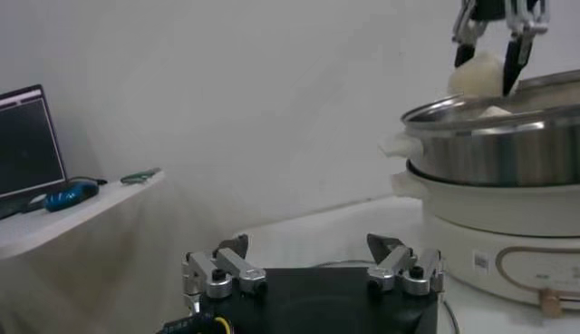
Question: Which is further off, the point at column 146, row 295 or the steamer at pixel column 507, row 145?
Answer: That would be the point at column 146, row 295.

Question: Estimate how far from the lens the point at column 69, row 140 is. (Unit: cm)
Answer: Roughly 77.1 centimetres.

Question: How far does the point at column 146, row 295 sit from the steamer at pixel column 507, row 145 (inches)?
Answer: 37.3 inches or so.

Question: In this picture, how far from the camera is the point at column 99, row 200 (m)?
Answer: The point at column 99, row 200 sits about 0.483 metres away.

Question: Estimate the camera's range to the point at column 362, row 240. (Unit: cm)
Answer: Approximately 56.6 centimetres.

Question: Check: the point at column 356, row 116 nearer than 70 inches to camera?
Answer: Yes

